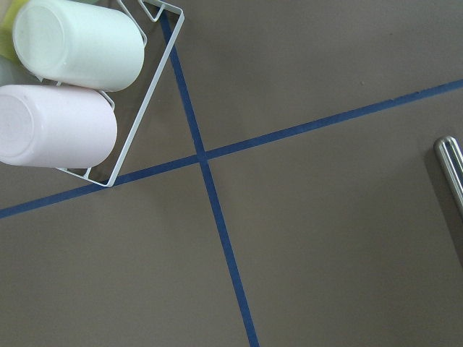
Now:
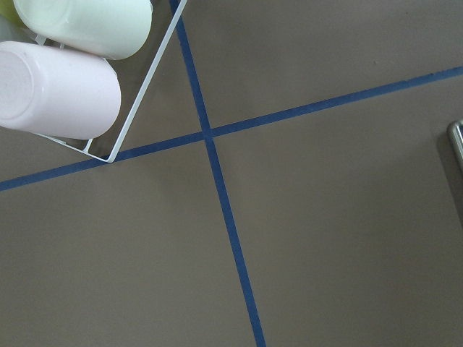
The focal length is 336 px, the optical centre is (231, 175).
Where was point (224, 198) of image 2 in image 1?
[220, 218]
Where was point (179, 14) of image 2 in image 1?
[172, 43]
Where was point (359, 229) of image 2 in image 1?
[351, 245]
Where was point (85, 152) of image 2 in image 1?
[85, 177]
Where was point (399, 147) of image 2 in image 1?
[388, 164]
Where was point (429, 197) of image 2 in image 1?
[419, 212]
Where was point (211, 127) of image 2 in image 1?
[205, 150]
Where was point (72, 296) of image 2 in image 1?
[75, 317]
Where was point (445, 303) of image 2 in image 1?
[439, 316]
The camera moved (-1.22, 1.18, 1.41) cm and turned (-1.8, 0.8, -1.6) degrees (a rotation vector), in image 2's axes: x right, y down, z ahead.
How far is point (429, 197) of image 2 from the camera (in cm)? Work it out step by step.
In image 1: (419, 212)
Lens distortion: small
Corrected for the turn = (419, 212) rotated by (1.8, -0.8, 1.6) degrees = (411, 206)
Disparity in x = 411 − 429 = -18 px
Pixels from centre = 411 − 231 = 180 px
Depth = (focal length × move right − pixels from centre × move ahead) / disparity = (336 × (-1.22) − 180 × 1.41) / (-18) = (-409.92 − 253.8) / (-18) = -663.72 / (-18) = 36.9 cm
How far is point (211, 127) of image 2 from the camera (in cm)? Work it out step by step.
In image 1: (205, 150)
Lens distortion: small
Corrected for the turn = (205, 150) rotated by (1.8, -0.8, 1.6) degrees = (201, 139)
Disparity in y = 139 − 127 = 12 px
Pixels from centre = 139 − 175 = -36 px
Depth = (focal length × move down − pixels from centre × move ahead) / disparity = (336 × 1.18 − (-36) × 1.41) / 12 = (396.48 − (-50.76)) / 12 = 447.24 / 12 = 37.3 cm
